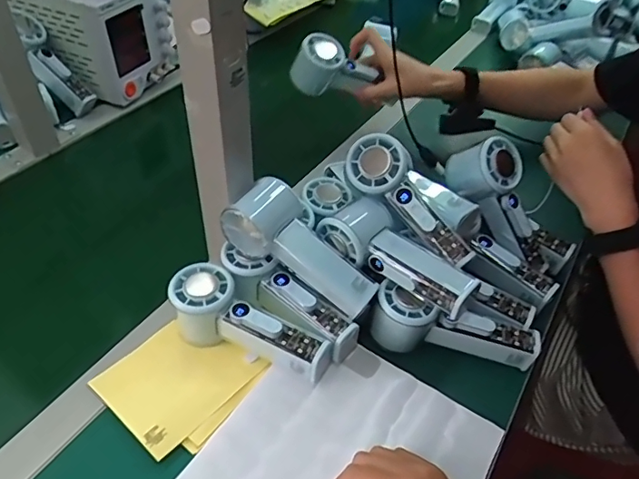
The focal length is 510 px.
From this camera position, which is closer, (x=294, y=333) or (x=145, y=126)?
(x=294, y=333)

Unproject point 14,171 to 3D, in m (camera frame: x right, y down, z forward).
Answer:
(-0.389, -0.087, 0.648)

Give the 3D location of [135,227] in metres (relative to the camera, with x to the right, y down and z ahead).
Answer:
(-0.305, -0.020, 0.843)

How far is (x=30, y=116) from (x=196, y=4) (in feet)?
1.28

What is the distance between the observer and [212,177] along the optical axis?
0.46 metres

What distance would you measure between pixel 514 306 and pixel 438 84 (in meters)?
0.33

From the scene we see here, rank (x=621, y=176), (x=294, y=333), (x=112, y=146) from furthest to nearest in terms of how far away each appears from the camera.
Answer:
(x=112, y=146)
(x=621, y=176)
(x=294, y=333)

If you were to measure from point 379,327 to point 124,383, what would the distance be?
0.23 metres

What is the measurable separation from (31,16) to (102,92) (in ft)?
0.43

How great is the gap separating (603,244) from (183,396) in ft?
1.45

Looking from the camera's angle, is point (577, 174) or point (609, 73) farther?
point (609, 73)

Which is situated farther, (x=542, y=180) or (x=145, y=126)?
(x=145, y=126)

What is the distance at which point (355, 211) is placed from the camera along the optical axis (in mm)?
519

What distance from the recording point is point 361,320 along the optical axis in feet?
1.63

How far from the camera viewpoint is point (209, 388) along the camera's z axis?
44.9cm

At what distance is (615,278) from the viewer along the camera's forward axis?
20.88 inches

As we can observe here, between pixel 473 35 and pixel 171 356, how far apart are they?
35.91 inches

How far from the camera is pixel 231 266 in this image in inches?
18.70

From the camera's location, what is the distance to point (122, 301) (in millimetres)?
947

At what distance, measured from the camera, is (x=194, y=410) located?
1.424ft

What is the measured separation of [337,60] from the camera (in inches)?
25.39

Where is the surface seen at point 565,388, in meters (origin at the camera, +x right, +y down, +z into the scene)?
(0.333, 0.202, 0.688)

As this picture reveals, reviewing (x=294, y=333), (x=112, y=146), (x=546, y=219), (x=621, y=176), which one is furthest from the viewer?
(x=112, y=146)
